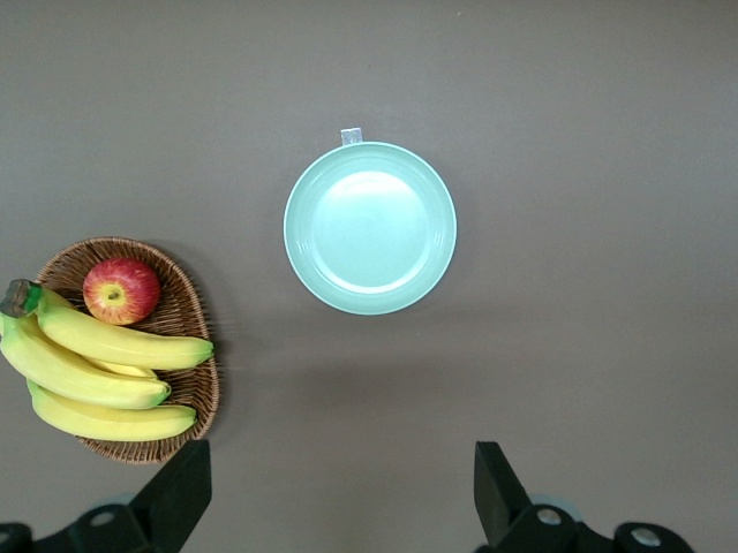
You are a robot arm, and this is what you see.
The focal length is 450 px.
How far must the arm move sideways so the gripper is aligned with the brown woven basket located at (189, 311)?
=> From here, 20.7 cm left.
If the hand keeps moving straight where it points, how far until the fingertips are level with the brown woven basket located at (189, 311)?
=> 36.4 cm ahead.
